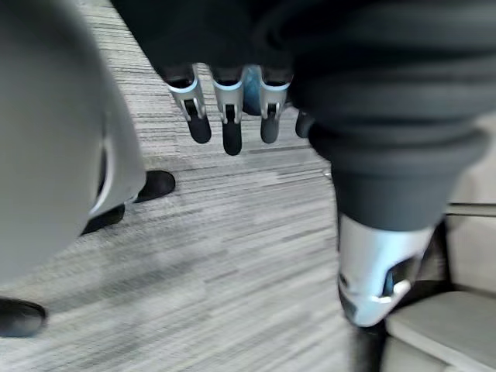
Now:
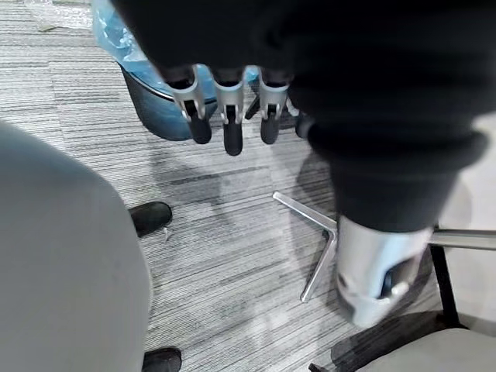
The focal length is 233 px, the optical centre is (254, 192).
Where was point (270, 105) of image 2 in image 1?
on the gripper
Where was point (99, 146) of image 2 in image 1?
hidden
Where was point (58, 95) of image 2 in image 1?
hidden
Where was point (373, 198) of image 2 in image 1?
on the gripper
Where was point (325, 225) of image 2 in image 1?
hidden
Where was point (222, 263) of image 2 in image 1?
[278, 227]
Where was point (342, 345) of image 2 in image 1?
hidden
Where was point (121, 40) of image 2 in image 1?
hidden
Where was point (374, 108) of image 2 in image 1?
on the gripper
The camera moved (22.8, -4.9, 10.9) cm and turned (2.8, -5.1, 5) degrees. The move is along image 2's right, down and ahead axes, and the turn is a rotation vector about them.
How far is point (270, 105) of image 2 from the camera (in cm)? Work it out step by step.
Same point in image 1: it moves with the camera, so can't triangulate
Depth by eye ≈ 15.2 cm
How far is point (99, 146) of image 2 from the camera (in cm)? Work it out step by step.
Same point in image 1: hidden, so can't triangulate
Depth by eye ≈ 51.0 cm
